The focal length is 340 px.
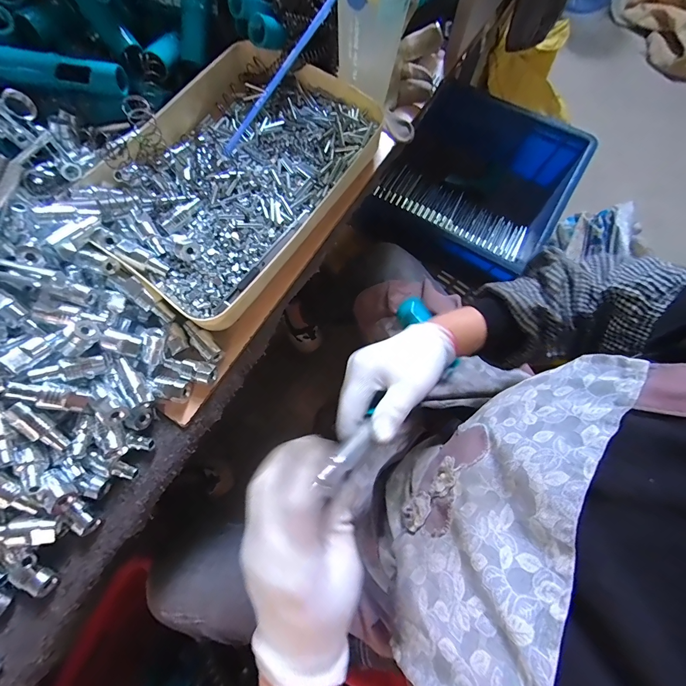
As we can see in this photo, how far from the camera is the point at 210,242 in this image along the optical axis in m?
0.360

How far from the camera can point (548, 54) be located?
961 millimetres

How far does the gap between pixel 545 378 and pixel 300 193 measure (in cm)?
29.9

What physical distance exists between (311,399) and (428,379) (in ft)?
2.185

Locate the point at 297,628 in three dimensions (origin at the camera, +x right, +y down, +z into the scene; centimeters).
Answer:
(-2.7, 17.0, 20.2)

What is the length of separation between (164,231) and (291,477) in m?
0.296

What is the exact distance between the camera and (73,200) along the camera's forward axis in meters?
0.342

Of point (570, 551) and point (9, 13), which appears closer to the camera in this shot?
point (570, 551)

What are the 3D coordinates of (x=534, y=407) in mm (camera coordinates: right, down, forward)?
(144, 48, 255)

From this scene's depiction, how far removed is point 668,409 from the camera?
19.4 centimetres

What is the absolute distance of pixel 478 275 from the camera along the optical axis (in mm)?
692

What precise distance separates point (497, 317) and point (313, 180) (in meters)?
0.243

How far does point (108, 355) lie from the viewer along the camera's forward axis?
1.059 ft

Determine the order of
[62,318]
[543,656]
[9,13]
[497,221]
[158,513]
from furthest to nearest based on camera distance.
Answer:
[497,221]
[158,513]
[9,13]
[62,318]
[543,656]

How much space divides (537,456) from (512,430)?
0.032 metres

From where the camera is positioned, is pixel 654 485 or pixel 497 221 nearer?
pixel 654 485

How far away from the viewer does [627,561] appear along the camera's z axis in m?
0.170

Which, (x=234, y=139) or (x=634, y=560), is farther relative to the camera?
(x=234, y=139)

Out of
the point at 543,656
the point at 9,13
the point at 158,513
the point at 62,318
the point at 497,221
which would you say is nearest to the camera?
the point at 543,656

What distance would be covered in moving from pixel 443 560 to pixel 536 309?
8.87 inches

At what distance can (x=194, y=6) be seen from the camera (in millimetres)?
397

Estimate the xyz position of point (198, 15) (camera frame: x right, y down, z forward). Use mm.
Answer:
(-171, -387, 401)

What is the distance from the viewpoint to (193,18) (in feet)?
1.322
